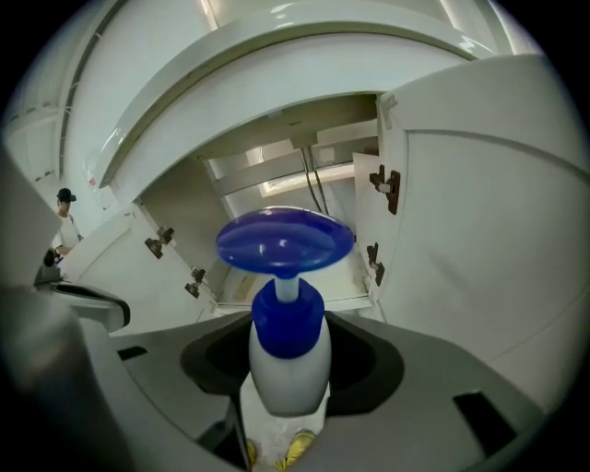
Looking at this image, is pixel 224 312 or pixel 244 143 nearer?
pixel 244 143

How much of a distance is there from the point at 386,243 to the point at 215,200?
2.211ft

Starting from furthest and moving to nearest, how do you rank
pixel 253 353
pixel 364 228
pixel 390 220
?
pixel 364 228
pixel 390 220
pixel 253 353

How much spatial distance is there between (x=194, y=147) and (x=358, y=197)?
1.420ft

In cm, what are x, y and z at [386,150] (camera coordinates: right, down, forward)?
(13.8, -13.5, 16.4)

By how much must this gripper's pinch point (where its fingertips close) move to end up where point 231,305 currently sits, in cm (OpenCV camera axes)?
(-21.9, 18.3, 35.6)

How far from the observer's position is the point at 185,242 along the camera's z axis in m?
0.406

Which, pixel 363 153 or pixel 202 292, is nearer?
pixel 363 153

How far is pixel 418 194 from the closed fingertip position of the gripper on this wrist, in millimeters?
183

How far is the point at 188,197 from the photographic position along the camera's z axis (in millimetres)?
435

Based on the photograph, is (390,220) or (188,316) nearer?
(390,220)

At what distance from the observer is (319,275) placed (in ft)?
1.535

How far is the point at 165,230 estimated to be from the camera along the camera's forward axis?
0.330 meters

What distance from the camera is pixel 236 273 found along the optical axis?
58.5 centimetres

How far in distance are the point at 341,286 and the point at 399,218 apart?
295mm

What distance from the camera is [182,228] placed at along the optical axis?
398 mm

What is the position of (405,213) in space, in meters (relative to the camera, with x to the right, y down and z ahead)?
(0.151, -0.038, 0.157)

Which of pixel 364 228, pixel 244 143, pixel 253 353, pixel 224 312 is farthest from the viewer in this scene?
pixel 224 312

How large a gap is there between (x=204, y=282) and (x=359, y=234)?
1.948 ft

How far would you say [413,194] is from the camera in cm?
13.2

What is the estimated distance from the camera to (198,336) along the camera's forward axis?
0.048m

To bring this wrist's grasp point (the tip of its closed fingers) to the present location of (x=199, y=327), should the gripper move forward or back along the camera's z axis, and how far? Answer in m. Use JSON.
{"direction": "back", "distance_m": 0.050}

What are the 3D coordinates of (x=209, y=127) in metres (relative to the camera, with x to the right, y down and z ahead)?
(-0.118, -0.160, 0.146)

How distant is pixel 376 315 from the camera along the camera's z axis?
0.298 meters

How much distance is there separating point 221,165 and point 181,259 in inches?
18.17

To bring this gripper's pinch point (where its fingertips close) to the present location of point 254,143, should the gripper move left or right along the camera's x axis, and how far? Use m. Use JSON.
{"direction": "left", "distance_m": 0.092}

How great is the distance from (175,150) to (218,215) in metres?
0.468
